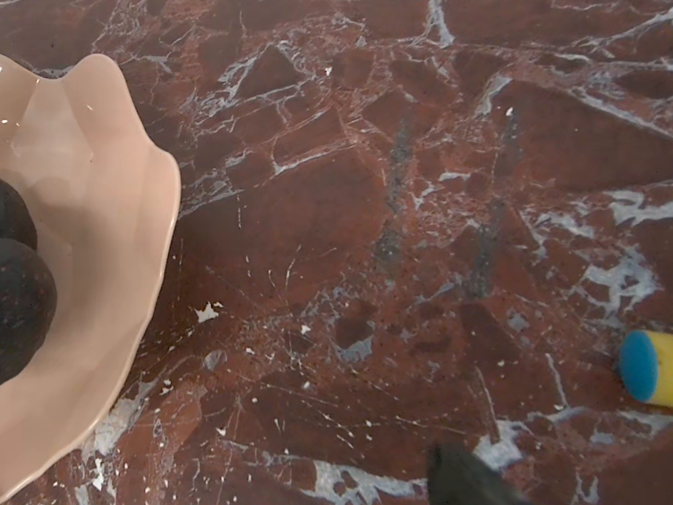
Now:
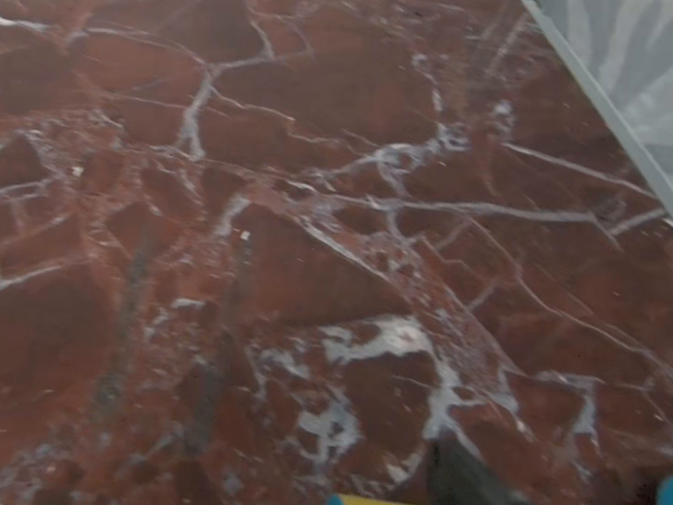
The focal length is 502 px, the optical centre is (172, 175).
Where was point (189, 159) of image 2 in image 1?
[438, 47]
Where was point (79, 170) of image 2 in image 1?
[330, 70]
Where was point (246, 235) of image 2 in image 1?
[510, 111]
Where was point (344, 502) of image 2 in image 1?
[647, 334]
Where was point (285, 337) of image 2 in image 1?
[564, 202]
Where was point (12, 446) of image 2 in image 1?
[313, 288]
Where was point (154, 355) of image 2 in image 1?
[426, 220]
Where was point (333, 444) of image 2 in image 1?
[626, 294]
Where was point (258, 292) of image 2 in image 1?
[528, 163]
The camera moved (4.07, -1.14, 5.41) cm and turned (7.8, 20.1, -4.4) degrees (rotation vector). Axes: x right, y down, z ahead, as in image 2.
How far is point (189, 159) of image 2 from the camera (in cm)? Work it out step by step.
In image 1: (438, 47)
Lens distortion: small, but non-square pixels can throw off triangulation
Depth by eye ≈ 30.1 cm
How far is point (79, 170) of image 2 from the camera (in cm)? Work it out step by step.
In image 1: (330, 70)
Lens distortion: small, but non-square pixels can throw off triangulation
Depth by eye ≈ 29.3 cm
